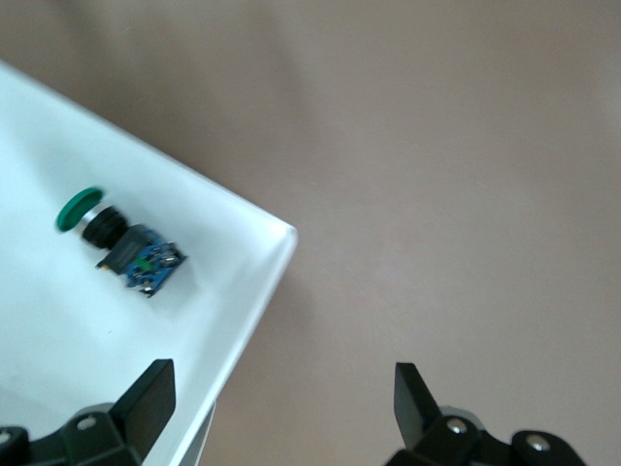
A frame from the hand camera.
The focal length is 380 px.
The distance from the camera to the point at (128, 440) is 113mm.
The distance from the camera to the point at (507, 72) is 363mm.
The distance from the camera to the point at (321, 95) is 350mm.
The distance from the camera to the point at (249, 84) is 343mm.
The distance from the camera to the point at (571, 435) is 392mm.
